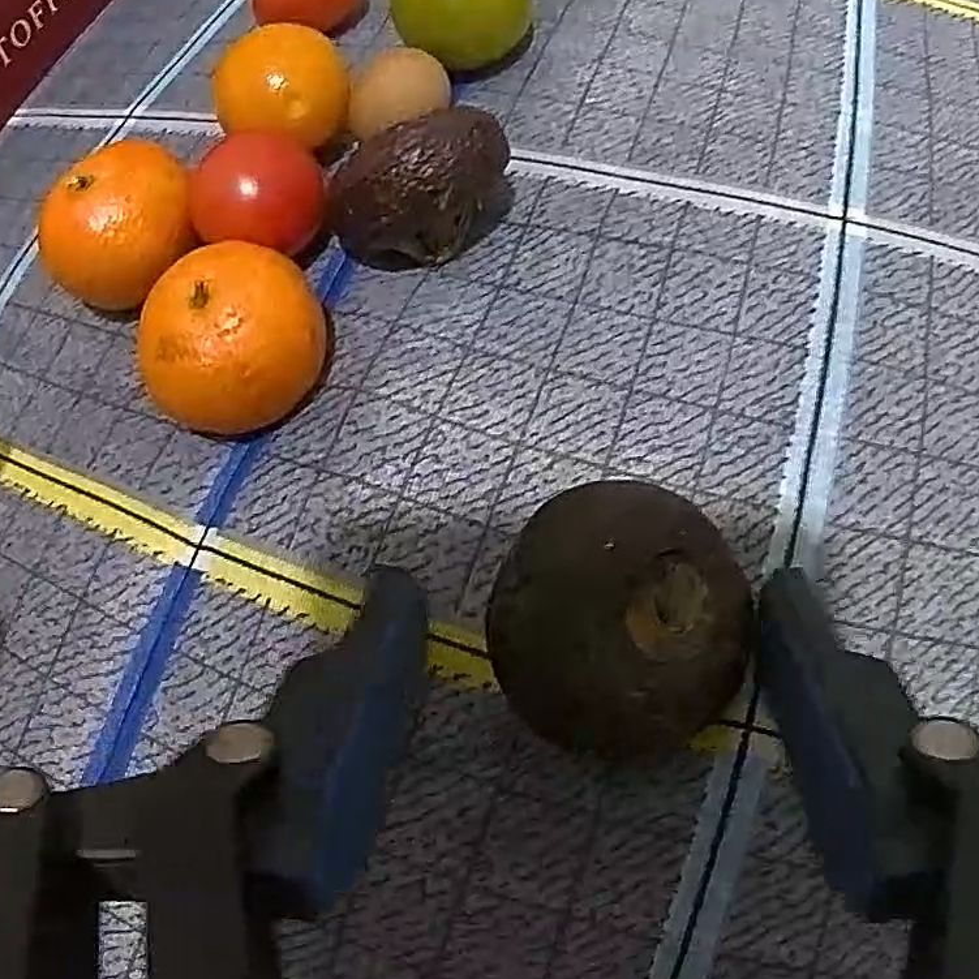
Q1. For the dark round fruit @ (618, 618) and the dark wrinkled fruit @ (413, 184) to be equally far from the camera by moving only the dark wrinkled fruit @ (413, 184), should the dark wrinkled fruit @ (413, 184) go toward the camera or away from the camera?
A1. toward the camera

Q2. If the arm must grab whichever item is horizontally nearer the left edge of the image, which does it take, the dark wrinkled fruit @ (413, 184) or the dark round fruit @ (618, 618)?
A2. the dark wrinkled fruit

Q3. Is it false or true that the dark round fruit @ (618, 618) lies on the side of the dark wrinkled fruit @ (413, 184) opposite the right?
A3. false

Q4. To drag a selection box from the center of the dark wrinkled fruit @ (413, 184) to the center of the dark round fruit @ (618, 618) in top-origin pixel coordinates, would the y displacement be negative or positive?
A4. positive

